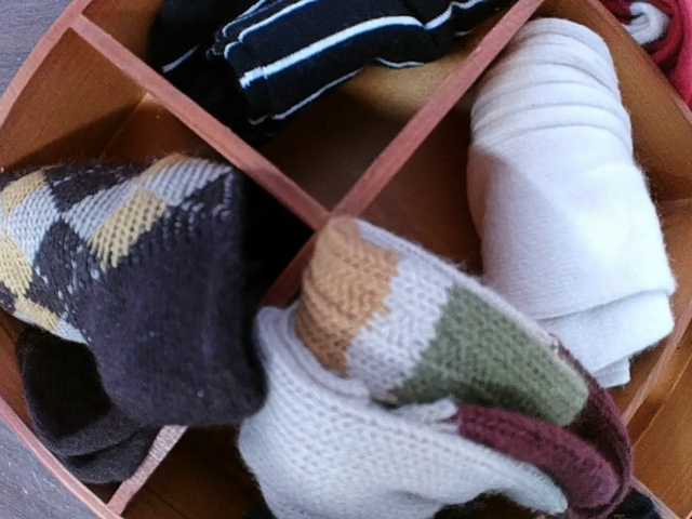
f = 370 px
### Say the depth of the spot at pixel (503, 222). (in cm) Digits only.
8.5

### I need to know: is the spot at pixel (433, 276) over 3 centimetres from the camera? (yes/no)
Yes.

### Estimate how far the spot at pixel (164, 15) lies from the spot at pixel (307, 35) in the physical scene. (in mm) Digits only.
52

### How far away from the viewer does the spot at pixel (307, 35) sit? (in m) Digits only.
0.070

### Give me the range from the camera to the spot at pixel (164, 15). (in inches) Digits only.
3.2

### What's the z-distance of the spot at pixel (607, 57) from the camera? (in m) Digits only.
0.075

